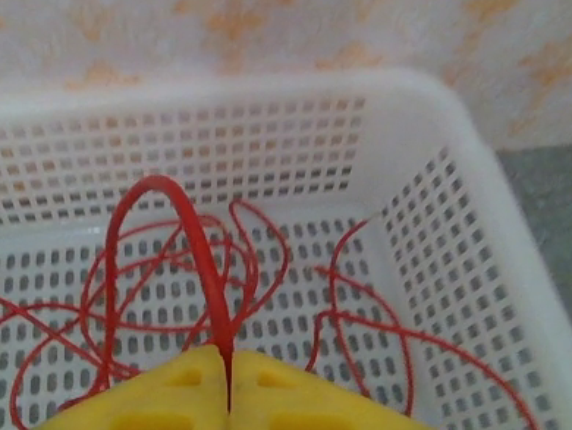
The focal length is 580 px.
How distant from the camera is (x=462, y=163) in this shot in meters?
0.317

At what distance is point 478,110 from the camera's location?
0.406 meters

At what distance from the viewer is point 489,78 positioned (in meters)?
0.375

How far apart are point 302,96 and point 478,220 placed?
0.117m

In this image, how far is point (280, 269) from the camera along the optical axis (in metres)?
0.377

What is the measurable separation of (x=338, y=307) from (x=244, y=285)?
0.198ft

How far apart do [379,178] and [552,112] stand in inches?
5.80

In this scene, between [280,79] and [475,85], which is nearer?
[280,79]

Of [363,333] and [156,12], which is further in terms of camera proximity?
[363,333]

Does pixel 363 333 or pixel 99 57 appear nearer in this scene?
pixel 99 57

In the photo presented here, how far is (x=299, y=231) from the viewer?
1.284 feet

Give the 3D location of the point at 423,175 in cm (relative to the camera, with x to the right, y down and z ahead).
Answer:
(8.0, -2.4, 34.7)

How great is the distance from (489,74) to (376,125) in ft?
0.275

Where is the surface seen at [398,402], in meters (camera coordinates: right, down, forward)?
(0.064, 0.108, 0.349)

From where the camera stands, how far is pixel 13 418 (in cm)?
31.1

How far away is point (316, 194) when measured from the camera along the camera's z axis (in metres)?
0.398

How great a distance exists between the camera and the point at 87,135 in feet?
1.055
